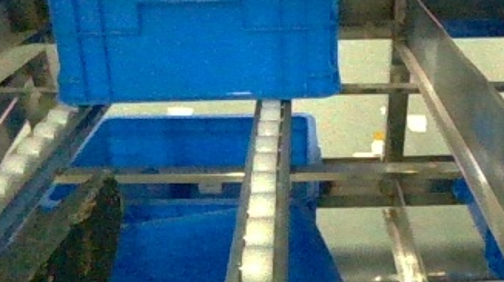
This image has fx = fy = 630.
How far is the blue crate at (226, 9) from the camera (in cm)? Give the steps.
Real size ≈ 29.9 cm
Edge pixels: (51, 16), (338, 6)
Apparent size = √((338 - 51)² + (16 - 6)²) = 287 px
Distance = focal length × real size / apparent size = 630 × 29.9 / 287 = 65.6 cm
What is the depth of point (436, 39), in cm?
83.2
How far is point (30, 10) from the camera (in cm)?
104.4
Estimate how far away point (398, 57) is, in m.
1.050
